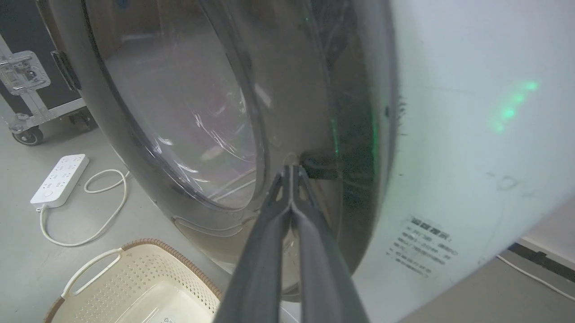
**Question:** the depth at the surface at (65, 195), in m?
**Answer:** approx. 0.712 metres

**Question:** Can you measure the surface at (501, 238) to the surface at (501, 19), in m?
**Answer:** approx. 0.096 metres

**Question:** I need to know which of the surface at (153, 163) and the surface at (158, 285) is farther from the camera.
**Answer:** the surface at (158, 285)

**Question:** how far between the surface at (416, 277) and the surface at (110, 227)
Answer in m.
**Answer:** approx. 0.801 metres

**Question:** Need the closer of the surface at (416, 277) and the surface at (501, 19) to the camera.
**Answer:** the surface at (501, 19)

